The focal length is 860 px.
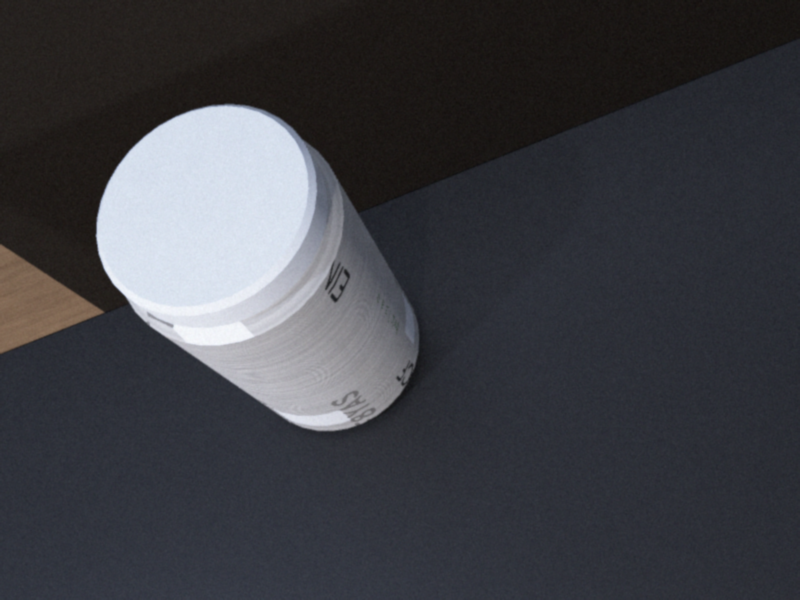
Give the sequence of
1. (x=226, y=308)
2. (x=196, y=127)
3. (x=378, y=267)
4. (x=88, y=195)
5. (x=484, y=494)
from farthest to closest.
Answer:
(x=88, y=195) → (x=484, y=494) → (x=378, y=267) → (x=196, y=127) → (x=226, y=308)

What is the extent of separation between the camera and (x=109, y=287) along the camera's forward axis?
1.024 meters

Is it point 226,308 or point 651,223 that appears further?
point 651,223

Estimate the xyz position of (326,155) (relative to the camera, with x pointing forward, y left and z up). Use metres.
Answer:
(0.922, 0.079, 0.154)

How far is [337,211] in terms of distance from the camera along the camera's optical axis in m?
0.274

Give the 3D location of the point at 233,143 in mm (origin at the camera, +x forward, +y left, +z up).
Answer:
(269, 52, 49)

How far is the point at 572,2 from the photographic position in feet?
2.707

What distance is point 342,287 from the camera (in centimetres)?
28.2

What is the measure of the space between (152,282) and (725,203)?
252 mm

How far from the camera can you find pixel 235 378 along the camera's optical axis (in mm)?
308

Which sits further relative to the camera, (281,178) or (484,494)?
(484,494)

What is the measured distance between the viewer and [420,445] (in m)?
0.371

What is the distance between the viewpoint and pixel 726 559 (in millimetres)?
329

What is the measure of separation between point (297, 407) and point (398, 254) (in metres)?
0.101

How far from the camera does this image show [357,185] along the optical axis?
991mm

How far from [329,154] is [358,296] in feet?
2.126
